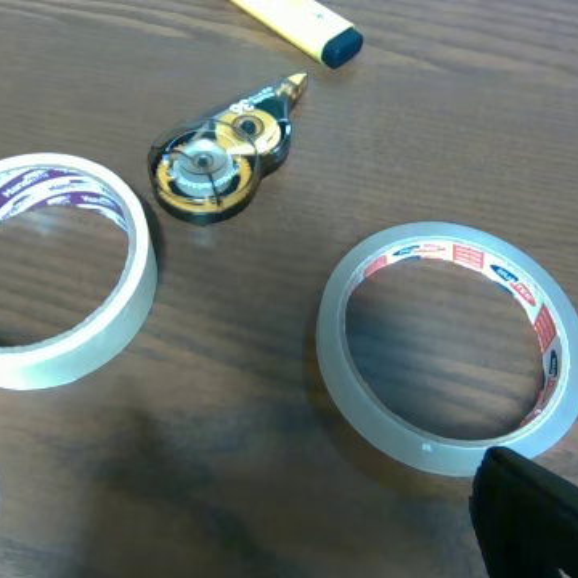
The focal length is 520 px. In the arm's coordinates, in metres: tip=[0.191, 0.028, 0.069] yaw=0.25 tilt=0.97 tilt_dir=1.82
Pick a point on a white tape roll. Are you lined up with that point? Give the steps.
White tape roll: at (44, 179)
Going straight down, the gripper lands at: (225, 520)
Offset right in the image ≈ -0.075 m
Offset up in the image ≈ 0.126 m
Image right, in the arm's axes = (cos(yaw), sin(yaw)) = (cos(0.25), sin(0.25)) = (0.969, 0.247)
Image up, in the arm's axes = (-sin(yaw), cos(yaw)) = (-0.247, 0.969)
Move = offset right × image right + offset up × image up = -0.075 × (0.969, 0.247) + 0.126 × (-0.247, 0.969) = (-0.104, 0.104) m
Target = tip + move = (0.191, 0.028) + (-0.104, 0.104) = (0.087, 0.132) m
Distance to move = √((-0.104)² + 0.104²) = 0.147 m
Lined up (within 0.02 m)? 0.147 ≥ 0.02, so no
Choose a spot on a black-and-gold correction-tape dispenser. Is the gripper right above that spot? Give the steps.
Black-and-gold correction-tape dispenser: at (212, 158)
Going straight down, the gripper lands at: (225, 520)
Offset right in the image ≈ -0.006 m
Offset up in the image ≈ 0.140 m
Image right, in the arm's axes = (cos(yaw), sin(yaw)) = (cos(0.25), sin(0.25)) = (0.969, 0.247)
Image up, in the arm's axes = (-sin(yaw), cos(yaw)) = (-0.247, 0.969)
Move = offset right × image right + offset up × image up = -0.006 × (0.969, 0.247) + 0.140 × (-0.247, 0.969) = (-0.040, 0.134) m
Target = tip + move = (0.191, 0.028) + (-0.040, 0.134) = (0.151, 0.162) m
Distance to move = √((-0.040)² + 0.134²) = 0.140 m
Lined up (within 0.02 m)? 0.140 ≥ 0.02, so no
